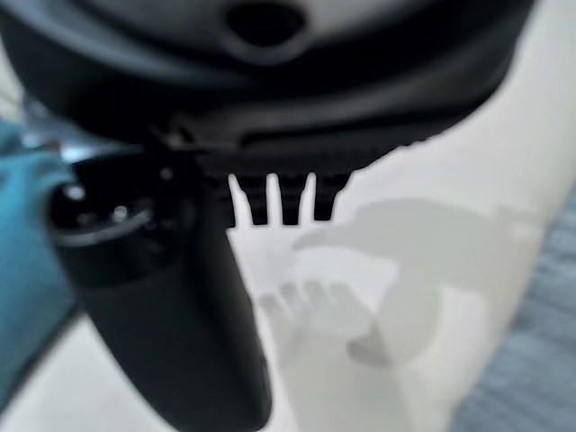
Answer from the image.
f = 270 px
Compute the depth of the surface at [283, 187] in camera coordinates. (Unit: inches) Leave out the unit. 5.1
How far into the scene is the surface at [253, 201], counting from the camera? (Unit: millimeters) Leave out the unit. 136
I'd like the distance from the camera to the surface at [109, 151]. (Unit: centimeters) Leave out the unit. 6.2
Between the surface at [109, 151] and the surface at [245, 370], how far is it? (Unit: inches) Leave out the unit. 3.3
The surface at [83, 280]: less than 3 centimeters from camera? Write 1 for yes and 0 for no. 0
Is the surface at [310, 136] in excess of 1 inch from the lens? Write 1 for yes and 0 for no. 1
